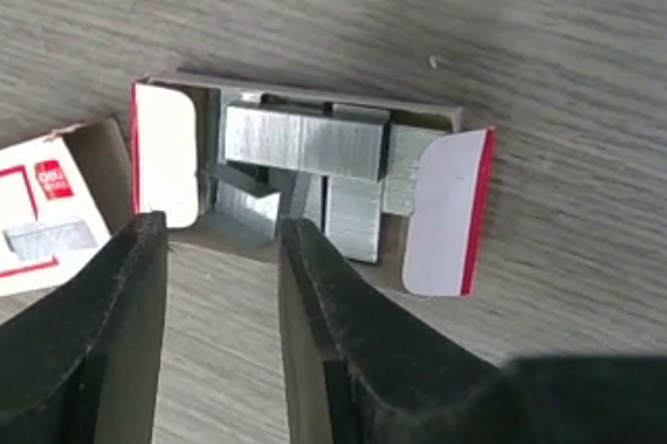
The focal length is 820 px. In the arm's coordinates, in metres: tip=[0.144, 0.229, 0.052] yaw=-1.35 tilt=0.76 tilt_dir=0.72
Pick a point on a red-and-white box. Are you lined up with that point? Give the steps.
Red-and-white box: pixel (5, 222)
Going straight down, the gripper lands at: (282, 190)
Offset right in the picture ≈ -0.072 m
Offset up in the picture ≈ -0.017 m
Picture right, in the arm's axes = (cos(yaw), sin(yaw)) = (cos(-1.35), sin(-1.35)) = (0.219, -0.976)
Picture up, in the arm's axes = (-sin(yaw), cos(yaw)) = (0.976, 0.219)
Move = offset right × picture right + offset up × picture up = -0.072 × (0.219, -0.976) + (-0.017) × (0.976, 0.219) = (-0.032, 0.067) m
New position = tip + move = (0.144, 0.229) + (-0.032, 0.067) = (0.112, 0.296) m
Length of the move = √((-0.032)² + 0.067²) = 0.074 m
Lined up (within 0.02 m)? 0.074 ≥ 0.02, so no
